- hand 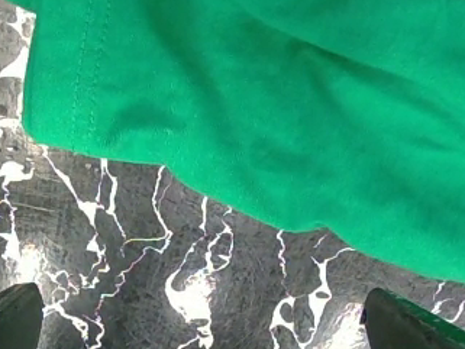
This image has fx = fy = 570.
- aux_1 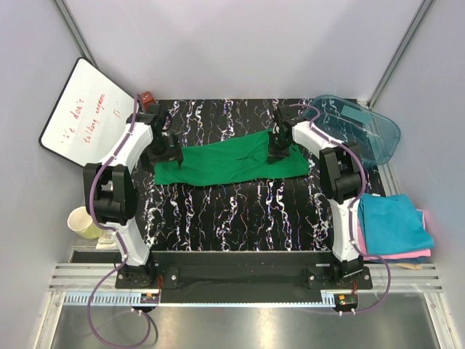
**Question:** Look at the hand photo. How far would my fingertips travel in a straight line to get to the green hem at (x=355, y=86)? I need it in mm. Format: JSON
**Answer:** {"answer_mm": 94}

